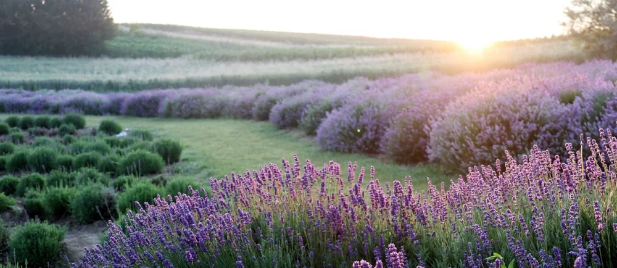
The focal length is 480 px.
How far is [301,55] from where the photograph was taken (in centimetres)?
3788

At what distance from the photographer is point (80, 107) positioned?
1792 cm

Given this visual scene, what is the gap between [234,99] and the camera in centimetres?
1515

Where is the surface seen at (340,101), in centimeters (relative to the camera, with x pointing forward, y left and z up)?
(1004, -67, 67)

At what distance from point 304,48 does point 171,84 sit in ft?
60.3

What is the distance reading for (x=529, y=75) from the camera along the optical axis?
8.41 metres

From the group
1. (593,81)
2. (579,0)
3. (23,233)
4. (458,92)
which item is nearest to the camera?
(23,233)

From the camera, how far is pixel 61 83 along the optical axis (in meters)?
25.9

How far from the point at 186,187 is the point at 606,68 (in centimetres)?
641

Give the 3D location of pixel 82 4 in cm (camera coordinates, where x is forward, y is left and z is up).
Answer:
(4216, 1975, 1129)

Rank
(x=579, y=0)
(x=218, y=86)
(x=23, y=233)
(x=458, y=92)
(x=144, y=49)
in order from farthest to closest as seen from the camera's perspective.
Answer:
(x=144, y=49) > (x=218, y=86) > (x=579, y=0) > (x=458, y=92) > (x=23, y=233)

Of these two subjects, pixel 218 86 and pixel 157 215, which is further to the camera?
pixel 218 86

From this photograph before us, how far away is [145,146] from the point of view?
8711 millimetres

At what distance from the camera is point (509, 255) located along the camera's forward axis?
8.04ft

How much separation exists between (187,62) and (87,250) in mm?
36790

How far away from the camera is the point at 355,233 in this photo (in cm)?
306

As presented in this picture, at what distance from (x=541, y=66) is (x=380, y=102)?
17.6 feet

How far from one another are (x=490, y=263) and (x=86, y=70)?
1338 inches

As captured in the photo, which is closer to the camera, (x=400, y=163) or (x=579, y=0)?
(x=400, y=163)

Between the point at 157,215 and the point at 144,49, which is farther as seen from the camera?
the point at 144,49

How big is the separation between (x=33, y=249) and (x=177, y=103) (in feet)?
39.6

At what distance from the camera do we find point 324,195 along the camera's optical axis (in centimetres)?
355

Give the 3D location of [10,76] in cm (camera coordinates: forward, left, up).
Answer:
(2539, 1570, 300)
